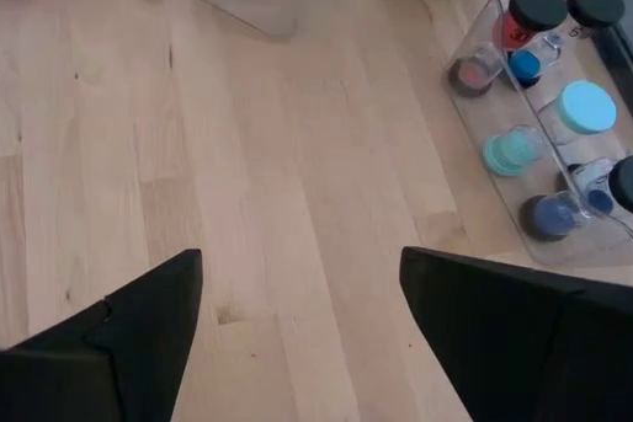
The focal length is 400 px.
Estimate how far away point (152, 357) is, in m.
0.072
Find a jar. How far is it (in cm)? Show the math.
Pixel: (579, 115)
Edges: (564, 87), (588, 135)
Apparent size = sqrt((588 - 564)^2 + (135 - 87)^2) = 54 px
Physical size ≈ 4.0 cm
Distance from the camera = focal length * physical size / apparent size = 400 * 4.0 / 54 = 29.6 cm
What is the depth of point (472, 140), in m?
0.401
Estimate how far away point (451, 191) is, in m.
0.380
